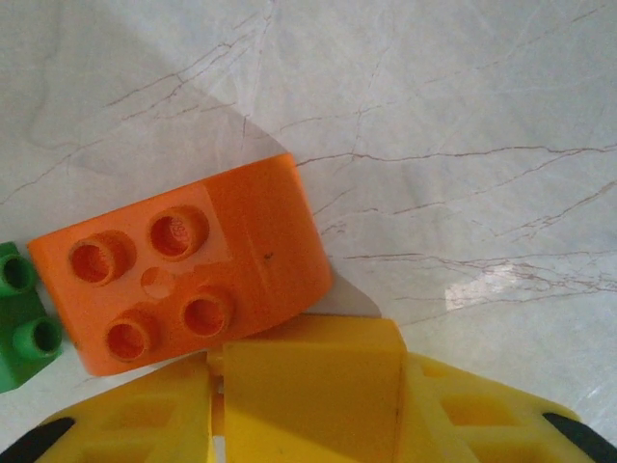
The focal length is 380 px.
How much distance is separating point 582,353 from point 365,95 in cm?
8.3

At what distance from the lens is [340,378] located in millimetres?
76

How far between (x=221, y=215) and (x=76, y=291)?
0.110 ft

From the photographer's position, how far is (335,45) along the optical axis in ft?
0.267

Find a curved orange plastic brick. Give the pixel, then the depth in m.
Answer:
[183, 275], 0.071 m

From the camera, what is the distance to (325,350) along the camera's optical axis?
2.95 inches

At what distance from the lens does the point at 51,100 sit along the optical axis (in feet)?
0.281

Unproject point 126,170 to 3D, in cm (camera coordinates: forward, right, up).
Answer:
(8.8, -4.1, 1.5)

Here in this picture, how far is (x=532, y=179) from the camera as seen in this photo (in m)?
0.085

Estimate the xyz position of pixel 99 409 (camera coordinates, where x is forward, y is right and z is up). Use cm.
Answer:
(6.5, -3.5, -3.1)

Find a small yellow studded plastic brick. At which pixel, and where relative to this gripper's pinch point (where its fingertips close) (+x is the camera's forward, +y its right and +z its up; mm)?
(313, 362), offset (-17, 1, 9)

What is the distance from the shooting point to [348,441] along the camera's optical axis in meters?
0.078

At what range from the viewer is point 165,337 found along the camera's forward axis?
73mm

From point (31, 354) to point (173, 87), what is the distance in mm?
68

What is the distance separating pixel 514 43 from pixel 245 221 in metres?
0.068

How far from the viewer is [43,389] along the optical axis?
0.327 ft
